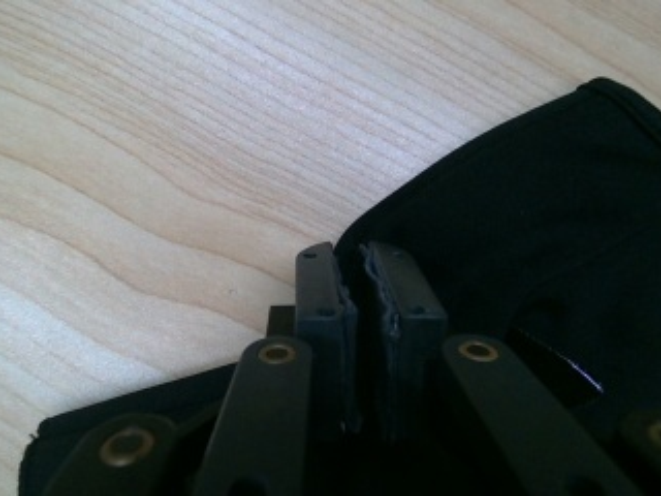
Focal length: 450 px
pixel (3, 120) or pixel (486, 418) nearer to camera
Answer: Of pixel (3, 120) and pixel (486, 418), the shallower in depth is pixel (486, 418).
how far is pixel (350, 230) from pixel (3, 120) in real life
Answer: Measured in 3D, the distance from pixel (3, 120) to pixel (350, 230) is 0.095 m.
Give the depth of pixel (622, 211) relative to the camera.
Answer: The range from the camera to pixel (622, 211) is 0.101 m.
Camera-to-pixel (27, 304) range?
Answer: The estimated depth of pixel (27, 304) from the camera is 0.107 m.
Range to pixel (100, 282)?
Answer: Judging by eye, pixel (100, 282) is 0.110 m from the camera.
